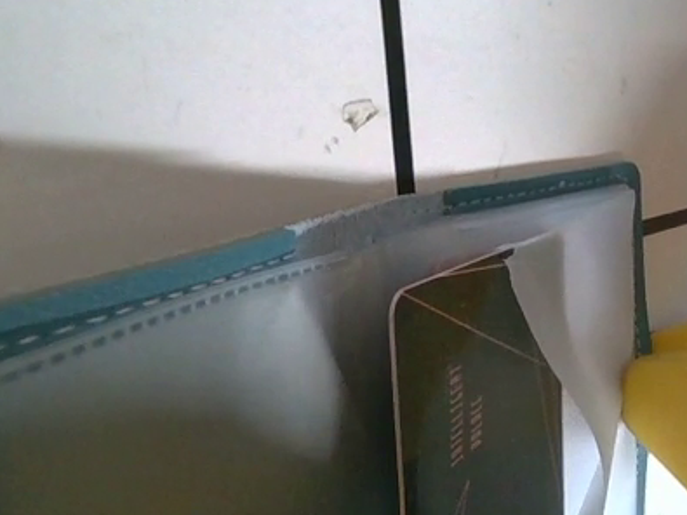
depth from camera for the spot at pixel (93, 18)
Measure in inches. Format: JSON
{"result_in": 3.4}

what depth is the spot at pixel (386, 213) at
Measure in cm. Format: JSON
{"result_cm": 11.0}

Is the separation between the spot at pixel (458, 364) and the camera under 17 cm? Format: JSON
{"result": true}

